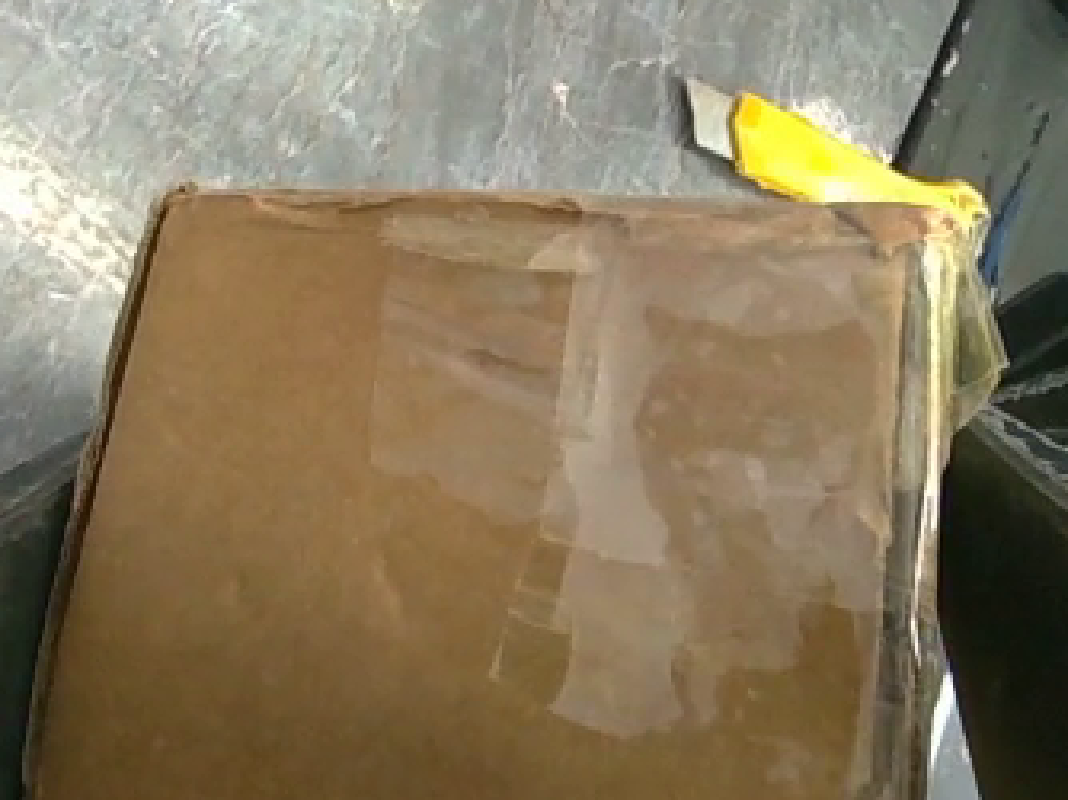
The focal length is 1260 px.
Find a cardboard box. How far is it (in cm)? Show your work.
Location: (490, 673)
Endpoints: (56, 606), (932, 630)
Span in pixels = √((932 - 56)² + (630 - 606)²) = 876 px
Real span ≈ 7.5 cm
Distance = focal length · real span / span in pixels = 1260 · 7.5 / 876 = 10.8 cm
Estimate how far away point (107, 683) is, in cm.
10.7
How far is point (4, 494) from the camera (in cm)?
11.4
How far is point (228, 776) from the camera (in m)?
0.10
